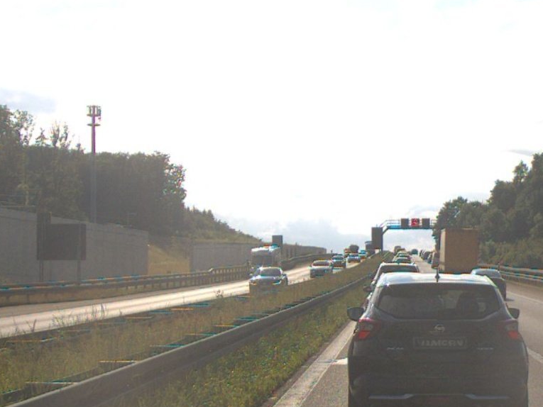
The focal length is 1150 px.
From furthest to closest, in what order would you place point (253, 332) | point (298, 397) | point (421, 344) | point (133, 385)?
1. point (253, 332)
2. point (298, 397)
3. point (421, 344)
4. point (133, 385)

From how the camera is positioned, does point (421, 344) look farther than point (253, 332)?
No

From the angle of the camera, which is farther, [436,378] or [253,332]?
[253,332]

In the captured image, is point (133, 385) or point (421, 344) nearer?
point (133, 385)

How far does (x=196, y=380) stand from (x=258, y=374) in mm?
2304

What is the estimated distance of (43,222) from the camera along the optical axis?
67.7 m

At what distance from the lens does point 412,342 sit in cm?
1017

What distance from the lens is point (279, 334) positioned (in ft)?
64.8

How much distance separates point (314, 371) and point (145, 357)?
6129 mm

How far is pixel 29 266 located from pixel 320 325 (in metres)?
54.7

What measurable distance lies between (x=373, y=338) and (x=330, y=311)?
20.2 meters

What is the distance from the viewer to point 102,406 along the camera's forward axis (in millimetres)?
8429

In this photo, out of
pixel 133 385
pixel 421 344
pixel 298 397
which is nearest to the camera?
pixel 133 385

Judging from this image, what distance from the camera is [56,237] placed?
221ft

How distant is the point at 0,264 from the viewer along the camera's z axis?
72398 mm

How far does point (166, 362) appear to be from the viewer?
34.7 feet

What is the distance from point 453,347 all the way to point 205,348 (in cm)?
323

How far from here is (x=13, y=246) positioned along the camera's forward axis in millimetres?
74537

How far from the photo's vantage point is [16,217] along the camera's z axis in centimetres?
7526

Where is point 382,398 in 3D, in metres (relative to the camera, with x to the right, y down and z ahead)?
(1.00, 1.69, 10.33)

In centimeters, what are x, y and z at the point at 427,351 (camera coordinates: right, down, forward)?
(141, 128, 1030)

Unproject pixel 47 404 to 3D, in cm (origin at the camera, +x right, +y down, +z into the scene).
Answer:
(-135, 116, 713)

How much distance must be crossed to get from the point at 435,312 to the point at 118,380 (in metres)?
3.19
